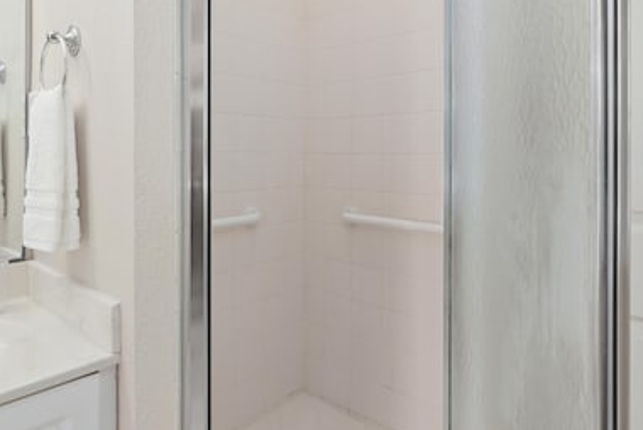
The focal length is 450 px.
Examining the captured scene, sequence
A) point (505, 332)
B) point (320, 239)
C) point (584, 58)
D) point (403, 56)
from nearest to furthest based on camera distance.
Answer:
point (584, 58) → point (505, 332) → point (403, 56) → point (320, 239)

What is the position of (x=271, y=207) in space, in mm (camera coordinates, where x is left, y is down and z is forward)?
(188, -38, 1715)

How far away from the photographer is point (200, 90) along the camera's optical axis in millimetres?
982

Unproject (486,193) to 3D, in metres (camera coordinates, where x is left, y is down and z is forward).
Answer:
(-0.30, -0.04, 0.82)

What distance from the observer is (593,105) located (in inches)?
17.4

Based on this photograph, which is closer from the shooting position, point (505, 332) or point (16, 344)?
point (505, 332)

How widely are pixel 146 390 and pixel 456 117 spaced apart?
87 cm

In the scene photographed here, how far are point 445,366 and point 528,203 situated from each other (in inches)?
22.8

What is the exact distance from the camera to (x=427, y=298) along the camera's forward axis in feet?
5.31

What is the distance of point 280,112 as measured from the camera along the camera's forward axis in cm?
169

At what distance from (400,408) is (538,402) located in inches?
47.2

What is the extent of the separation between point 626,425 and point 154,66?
94cm

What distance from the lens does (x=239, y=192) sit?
5.20 ft

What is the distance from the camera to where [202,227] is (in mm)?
1015

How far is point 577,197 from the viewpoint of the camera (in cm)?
50

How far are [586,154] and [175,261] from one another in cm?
82

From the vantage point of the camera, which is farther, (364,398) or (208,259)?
(364,398)

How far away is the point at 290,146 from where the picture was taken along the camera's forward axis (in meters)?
1.75

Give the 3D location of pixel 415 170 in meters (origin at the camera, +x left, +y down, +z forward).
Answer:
(-0.33, -0.17, 1.59)

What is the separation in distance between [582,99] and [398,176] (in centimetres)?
117

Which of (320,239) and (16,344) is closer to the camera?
(16,344)

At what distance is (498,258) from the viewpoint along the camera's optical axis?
78 cm

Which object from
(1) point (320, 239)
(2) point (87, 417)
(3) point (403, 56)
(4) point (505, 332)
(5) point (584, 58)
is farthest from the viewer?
(1) point (320, 239)
